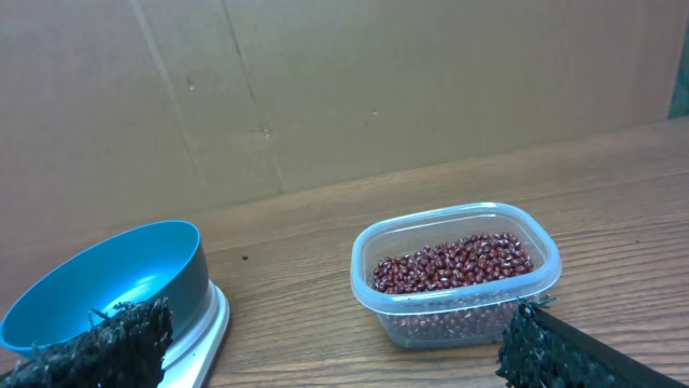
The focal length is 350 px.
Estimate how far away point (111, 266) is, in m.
0.379
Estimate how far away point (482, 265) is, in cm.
28.8
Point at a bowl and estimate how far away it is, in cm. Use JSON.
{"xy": [450, 317], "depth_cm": 25.4}
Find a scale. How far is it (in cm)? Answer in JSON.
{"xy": [192, 350], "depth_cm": 31.4}
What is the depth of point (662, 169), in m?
0.439
